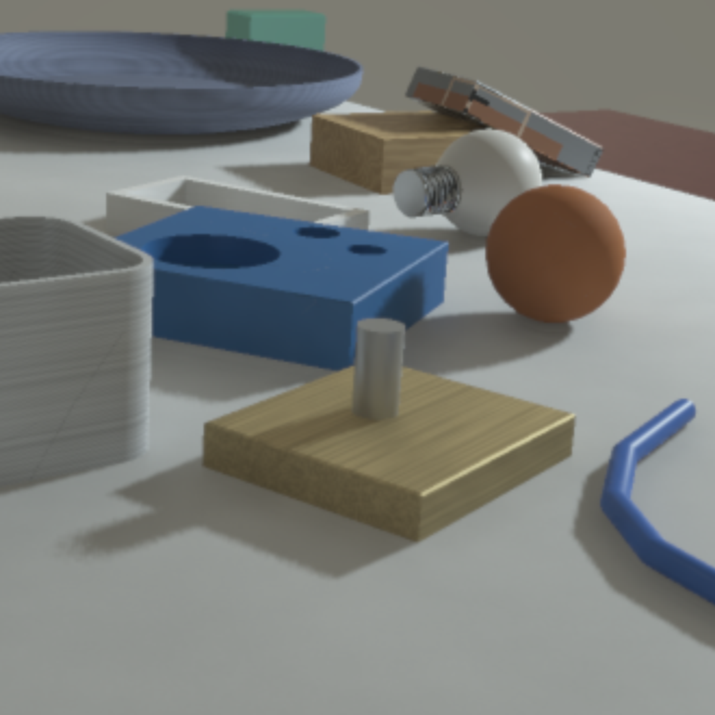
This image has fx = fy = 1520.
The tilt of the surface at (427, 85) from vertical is 24 deg.
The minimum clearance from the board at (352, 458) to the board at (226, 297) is 1.8 centimeters.
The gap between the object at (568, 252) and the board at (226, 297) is 1.2 centimeters.
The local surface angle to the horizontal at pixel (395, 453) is 0 deg.
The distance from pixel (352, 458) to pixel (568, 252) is 13.9 centimeters.
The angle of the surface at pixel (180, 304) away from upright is 0 deg.
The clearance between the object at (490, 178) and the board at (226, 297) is 5.5 centimeters.
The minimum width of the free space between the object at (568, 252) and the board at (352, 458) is 7.4 centimeters.
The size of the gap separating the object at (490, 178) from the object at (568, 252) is 6.1 centimeters.
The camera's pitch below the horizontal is 18 deg.
